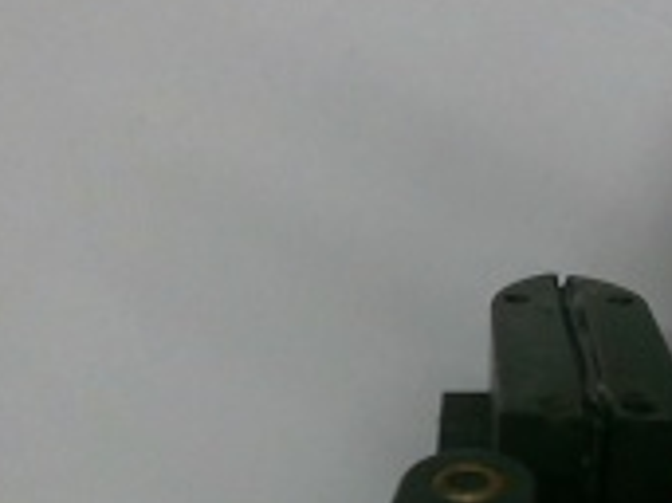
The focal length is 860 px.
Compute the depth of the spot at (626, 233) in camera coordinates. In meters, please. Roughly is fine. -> 0.13 meters
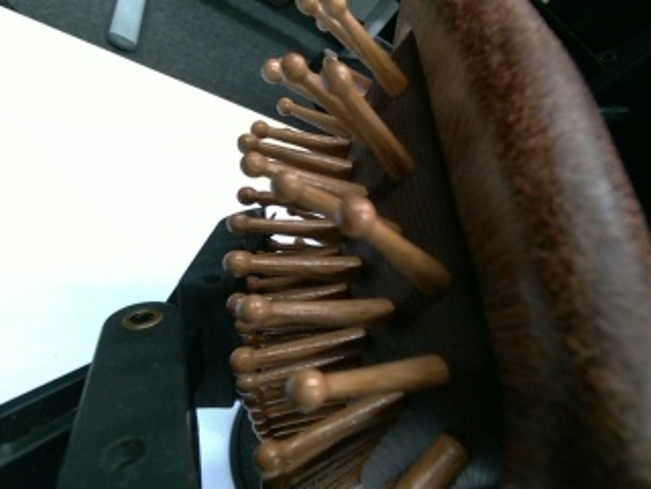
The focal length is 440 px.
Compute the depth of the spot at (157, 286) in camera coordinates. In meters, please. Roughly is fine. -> 0.23 meters
